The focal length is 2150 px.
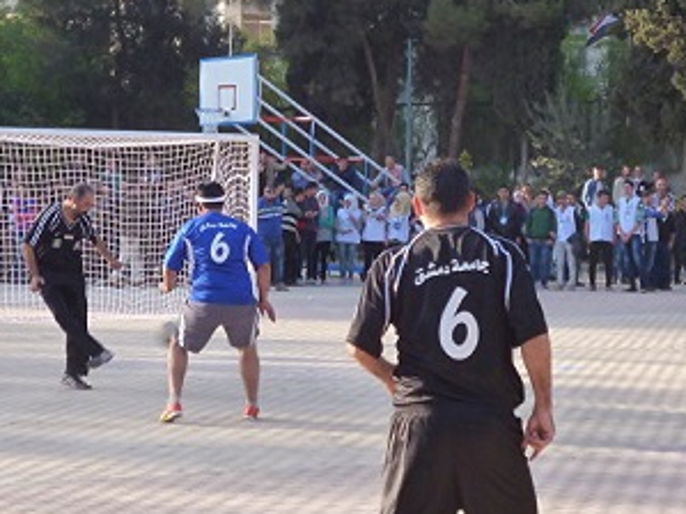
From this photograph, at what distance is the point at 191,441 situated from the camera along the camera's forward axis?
13.6m

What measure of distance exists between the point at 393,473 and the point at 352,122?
154 ft

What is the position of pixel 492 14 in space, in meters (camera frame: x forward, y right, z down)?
(49.15, 3.40, -5.52)

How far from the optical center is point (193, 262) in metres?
14.8

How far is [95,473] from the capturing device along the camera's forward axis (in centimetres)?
1206

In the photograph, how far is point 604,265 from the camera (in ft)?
121

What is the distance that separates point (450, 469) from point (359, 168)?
38.5 m

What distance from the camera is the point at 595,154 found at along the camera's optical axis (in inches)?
1836

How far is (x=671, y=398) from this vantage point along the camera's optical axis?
1686cm

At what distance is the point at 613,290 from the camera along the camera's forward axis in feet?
120

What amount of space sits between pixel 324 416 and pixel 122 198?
1475 cm

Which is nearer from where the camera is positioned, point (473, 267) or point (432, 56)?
point (473, 267)

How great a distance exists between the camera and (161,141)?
28329mm

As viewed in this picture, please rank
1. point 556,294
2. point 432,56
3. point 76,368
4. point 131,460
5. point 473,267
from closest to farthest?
1. point 473,267
2. point 131,460
3. point 76,368
4. point 556,294
5. point 432,56

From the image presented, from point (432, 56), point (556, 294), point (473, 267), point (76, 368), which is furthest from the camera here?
point (432, 56)

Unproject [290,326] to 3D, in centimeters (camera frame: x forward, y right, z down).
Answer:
(2457, -60, 80)

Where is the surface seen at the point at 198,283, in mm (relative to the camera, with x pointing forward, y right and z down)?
(14685, -989, 181)

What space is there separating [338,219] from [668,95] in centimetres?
1059

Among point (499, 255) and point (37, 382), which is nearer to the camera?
point (499, 255)

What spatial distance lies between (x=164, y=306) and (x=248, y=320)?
41.0 ft

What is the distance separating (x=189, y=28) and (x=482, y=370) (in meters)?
46.1

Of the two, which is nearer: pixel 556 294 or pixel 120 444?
pixel 120 444

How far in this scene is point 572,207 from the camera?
121 feet
